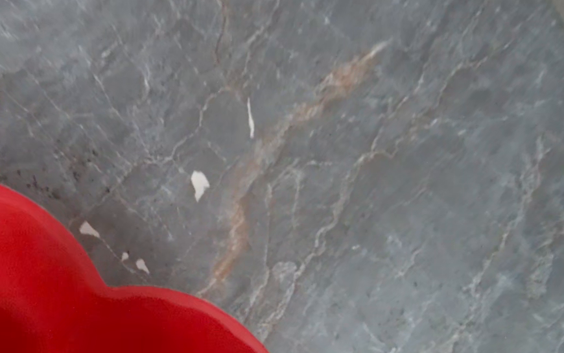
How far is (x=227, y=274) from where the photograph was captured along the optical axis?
0.574 ft

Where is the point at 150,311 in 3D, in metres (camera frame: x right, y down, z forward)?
(-0.036, 0.035, 0.117)

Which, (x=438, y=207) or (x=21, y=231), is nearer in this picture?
(x=21, y=231)

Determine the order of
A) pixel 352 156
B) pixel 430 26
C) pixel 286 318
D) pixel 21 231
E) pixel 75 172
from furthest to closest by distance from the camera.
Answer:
pixel 430 26, pixel 352 156, pixel 286 318, pixel 75 172, pixel 21 231

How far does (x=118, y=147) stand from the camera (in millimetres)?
166

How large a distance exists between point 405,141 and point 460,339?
0.269 ft

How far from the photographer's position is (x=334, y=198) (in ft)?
0.658

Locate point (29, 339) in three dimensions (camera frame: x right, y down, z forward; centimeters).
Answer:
(-8.3, 5.0, 12.5)

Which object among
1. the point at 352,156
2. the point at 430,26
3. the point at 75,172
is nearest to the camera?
the point at 75,172

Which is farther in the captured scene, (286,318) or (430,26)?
(430,26)

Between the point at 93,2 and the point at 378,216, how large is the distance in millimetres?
145

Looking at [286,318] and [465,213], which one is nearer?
[286,318]

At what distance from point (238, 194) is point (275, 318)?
1.95 inches

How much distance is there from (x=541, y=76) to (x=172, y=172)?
0.175 meters

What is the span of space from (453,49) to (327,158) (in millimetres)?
77

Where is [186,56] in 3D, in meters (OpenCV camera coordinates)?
(-0.040, -0.046, 0.185)

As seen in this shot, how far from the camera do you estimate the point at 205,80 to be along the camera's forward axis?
187mm

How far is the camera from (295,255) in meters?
0.188

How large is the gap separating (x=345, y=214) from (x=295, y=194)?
0.076 feet

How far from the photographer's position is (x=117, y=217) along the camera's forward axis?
0.161 m

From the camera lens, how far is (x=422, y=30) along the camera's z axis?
233mm

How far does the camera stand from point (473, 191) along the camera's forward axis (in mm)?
228

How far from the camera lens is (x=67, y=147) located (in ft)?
0.518
